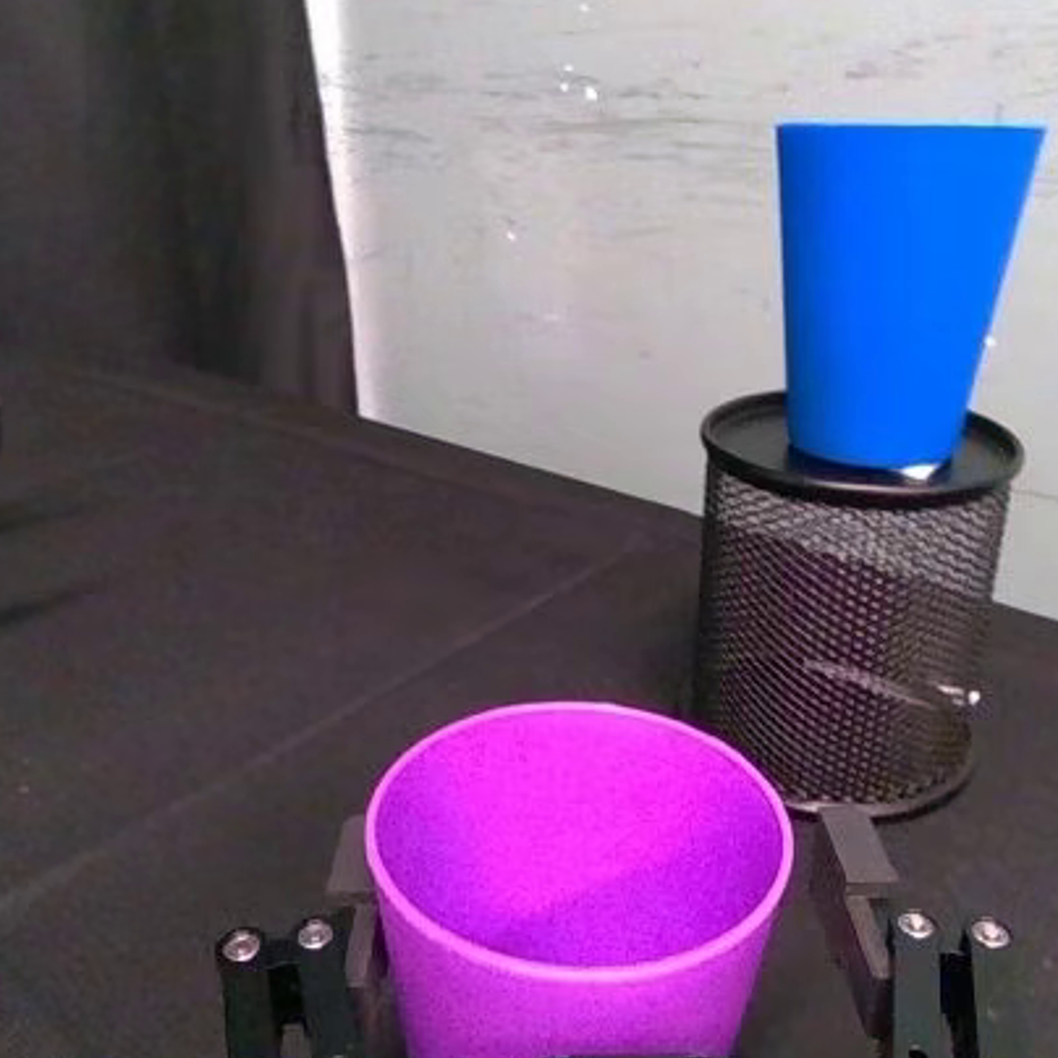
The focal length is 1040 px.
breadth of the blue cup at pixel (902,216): 5 cm.
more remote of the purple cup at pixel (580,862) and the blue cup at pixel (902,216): The blue cup.
